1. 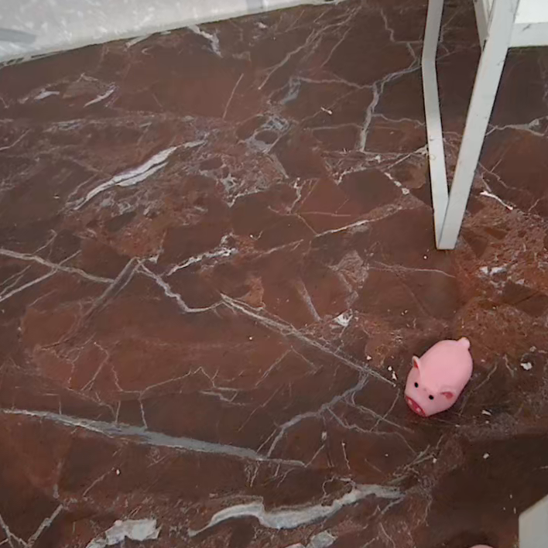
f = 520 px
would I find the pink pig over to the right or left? right
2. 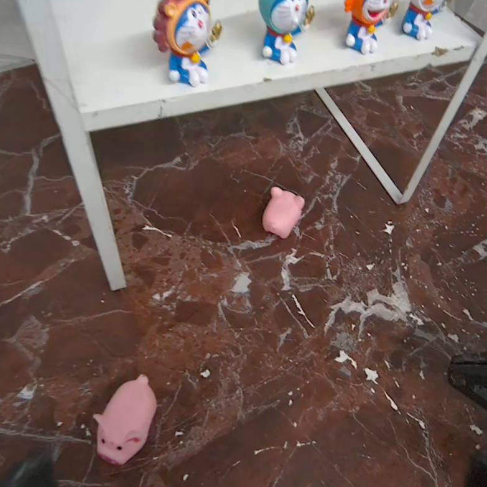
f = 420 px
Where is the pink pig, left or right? left
